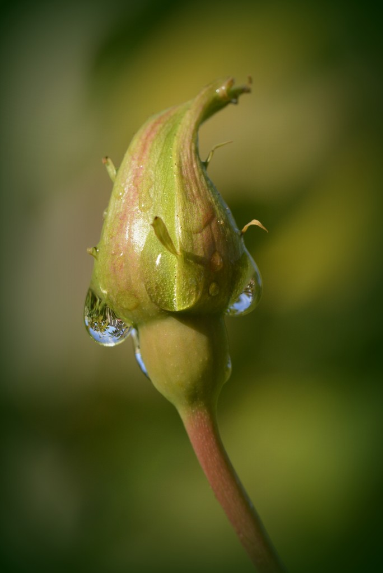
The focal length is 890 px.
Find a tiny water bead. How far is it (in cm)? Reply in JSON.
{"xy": [103, 322], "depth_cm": 6.7}
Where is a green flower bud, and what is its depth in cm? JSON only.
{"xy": [169, 239], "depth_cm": 5.9}
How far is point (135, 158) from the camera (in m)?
0.062
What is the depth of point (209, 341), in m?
0.063
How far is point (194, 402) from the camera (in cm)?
6.3
